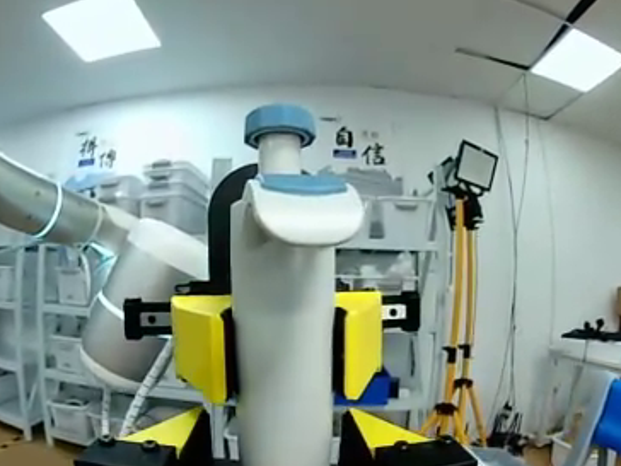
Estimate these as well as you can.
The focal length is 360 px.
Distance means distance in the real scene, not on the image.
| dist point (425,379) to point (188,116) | 2.5 m |
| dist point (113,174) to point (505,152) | 3.0 m |
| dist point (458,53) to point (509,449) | 2.7 m |
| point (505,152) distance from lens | 2.5 m |
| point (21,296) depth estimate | 1.7 m |
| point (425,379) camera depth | 2.0 m |
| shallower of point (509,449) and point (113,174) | Point (509,449) |
